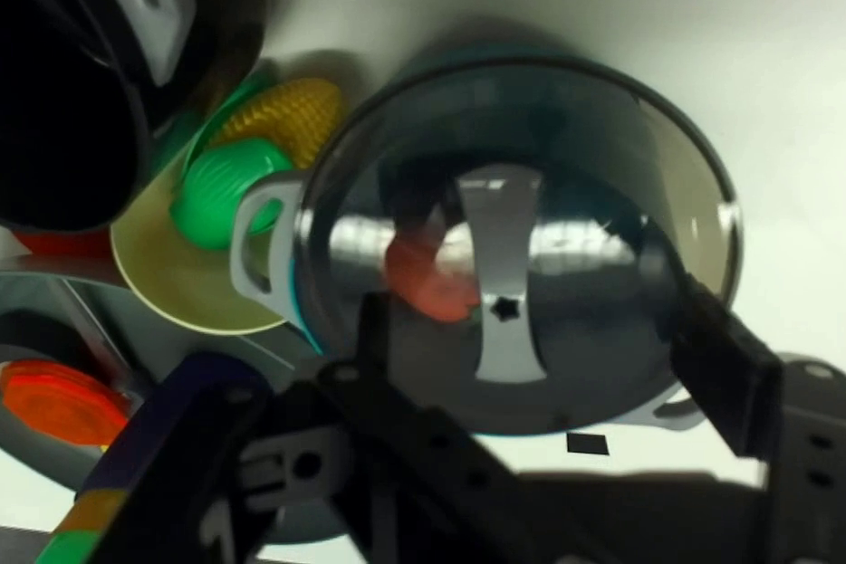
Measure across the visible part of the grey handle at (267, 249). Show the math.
Physical size ~ 1.7 cm
Opposite edges: (230, 249), (292, 250)
Size in the image = sqrt((292 - 230)**2 + (250 - 249)**2) = 62 px
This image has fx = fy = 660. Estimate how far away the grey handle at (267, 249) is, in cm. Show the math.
Distance = focal length * physical size / size in the image = 660 * 1.7 / 62 = 18.1 cm
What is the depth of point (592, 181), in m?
0.15
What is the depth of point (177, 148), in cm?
18.1
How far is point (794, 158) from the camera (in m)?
0.23
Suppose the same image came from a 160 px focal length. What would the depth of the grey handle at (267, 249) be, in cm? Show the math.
Distance = focal length * physical size / size in the image = 160 * 1.7 / 62 = 4.4 cm
